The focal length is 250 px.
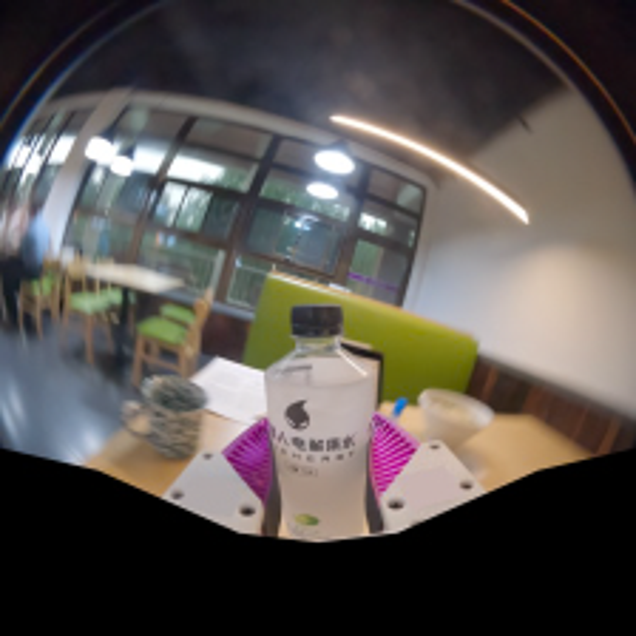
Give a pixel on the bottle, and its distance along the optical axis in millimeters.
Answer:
(322,413), 96 millimeters

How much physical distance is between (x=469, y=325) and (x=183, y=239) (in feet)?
9.957

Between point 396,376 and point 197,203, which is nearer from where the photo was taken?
point 396,376

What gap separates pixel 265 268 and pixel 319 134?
1.835 m

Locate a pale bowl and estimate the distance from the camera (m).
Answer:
(450, 421), 0.437 m

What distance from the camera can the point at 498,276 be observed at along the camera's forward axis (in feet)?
4.404

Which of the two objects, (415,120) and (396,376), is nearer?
(396,376)

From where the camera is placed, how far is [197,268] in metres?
2.624

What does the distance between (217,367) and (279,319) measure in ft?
2.080

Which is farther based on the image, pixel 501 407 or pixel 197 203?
pixel 197 203

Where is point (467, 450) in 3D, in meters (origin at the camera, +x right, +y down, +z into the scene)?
(0.365, 0.330, 0.463)

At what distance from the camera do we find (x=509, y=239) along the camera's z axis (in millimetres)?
1254

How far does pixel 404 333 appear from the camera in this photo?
128.9cm

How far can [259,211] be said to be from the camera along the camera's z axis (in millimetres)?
2677

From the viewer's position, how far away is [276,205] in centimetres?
270.4

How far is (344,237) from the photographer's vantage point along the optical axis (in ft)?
9.348

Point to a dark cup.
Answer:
[171, 407]

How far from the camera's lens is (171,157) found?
222.4 cm

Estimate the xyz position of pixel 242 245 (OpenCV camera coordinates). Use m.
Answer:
(-0.888, -0.821, 2.695)

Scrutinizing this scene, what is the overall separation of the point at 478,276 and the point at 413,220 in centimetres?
166.5

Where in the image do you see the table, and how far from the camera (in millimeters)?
[143, 450], 233 millimeters
